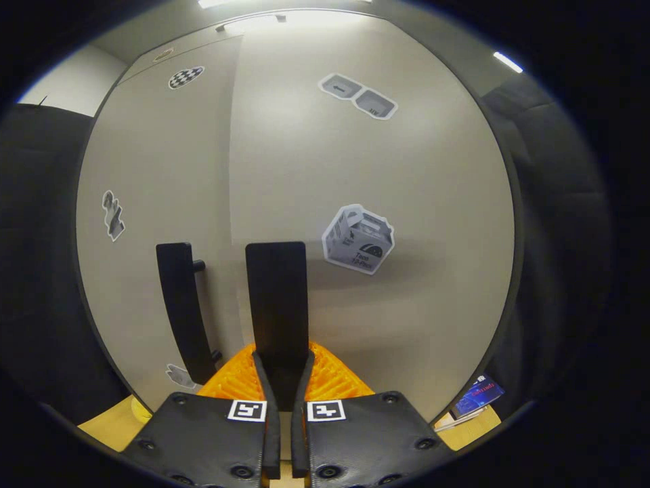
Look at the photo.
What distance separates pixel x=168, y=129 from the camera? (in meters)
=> around 0.134 m
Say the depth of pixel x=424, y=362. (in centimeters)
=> around 14.7 cm
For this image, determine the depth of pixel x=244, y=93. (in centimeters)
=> around 12.5 cm
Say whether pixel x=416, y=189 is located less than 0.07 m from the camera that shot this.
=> no
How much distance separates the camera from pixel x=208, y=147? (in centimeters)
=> around 13.8 cm
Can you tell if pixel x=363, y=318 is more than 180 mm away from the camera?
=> no
